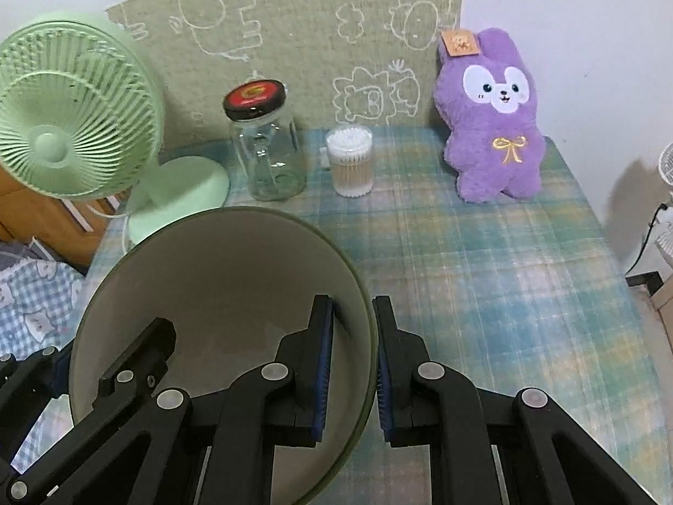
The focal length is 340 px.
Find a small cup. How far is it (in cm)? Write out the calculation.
Pixel: (350, 143)
Edge pixels: (349, 125), (351, 196)
Apparent size = √((351 − 349)² + (196 − 125)²) = 71 px
True size ≈ 8.8 cm
Distance = focal length × true size ÷ apparent size = 340 × 8.8 ÷ 71 = 42.1 cm
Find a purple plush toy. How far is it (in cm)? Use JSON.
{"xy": [483, 93], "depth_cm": 35.4}
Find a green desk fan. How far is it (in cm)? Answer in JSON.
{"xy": [73, 111], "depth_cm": 20.2}
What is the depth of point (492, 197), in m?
0.390
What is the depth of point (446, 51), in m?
0.371
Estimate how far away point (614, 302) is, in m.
0.290
